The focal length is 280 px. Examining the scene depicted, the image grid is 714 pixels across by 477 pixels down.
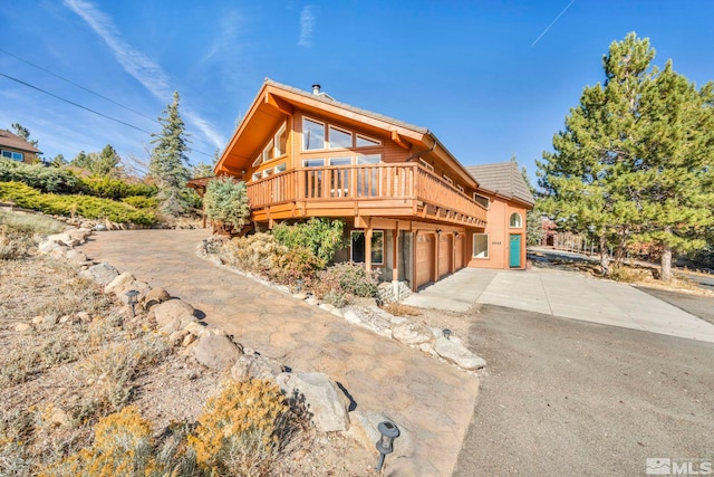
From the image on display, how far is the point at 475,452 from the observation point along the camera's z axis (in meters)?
3.02

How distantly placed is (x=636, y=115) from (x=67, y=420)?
22.2 meters

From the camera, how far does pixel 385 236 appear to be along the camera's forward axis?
10.4m

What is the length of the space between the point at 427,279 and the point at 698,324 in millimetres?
8079

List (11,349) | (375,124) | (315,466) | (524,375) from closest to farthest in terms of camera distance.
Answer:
1. (315,466)
2. (11,349)
3. (524,375)
4. (375,124)

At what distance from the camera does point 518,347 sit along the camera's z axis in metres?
5.87

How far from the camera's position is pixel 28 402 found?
270 cm

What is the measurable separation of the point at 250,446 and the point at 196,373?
1.49 metres

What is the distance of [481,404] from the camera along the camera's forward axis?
12.8 feet

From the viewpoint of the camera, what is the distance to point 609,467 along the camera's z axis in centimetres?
290

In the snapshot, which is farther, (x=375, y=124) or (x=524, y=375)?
(x=375, y=124)

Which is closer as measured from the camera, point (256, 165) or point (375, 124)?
point (375, 124)

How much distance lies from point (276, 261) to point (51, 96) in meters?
16.1

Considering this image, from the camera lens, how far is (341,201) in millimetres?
8047

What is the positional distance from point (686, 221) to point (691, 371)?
40.3ft

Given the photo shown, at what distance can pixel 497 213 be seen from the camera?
60.2 ft

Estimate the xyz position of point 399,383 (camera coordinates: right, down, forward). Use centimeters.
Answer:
(62, 210, 404)

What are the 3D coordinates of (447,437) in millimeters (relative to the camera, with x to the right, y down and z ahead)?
(1036, 2262, 3180)

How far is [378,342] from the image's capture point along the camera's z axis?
5234 millimetres

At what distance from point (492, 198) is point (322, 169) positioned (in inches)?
567

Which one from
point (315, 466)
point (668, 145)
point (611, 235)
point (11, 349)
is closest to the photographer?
point (315, 466)

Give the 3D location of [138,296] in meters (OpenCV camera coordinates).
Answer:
(-3.85, 1.02, 4.93)

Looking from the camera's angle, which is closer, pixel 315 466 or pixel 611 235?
pixel 315 466
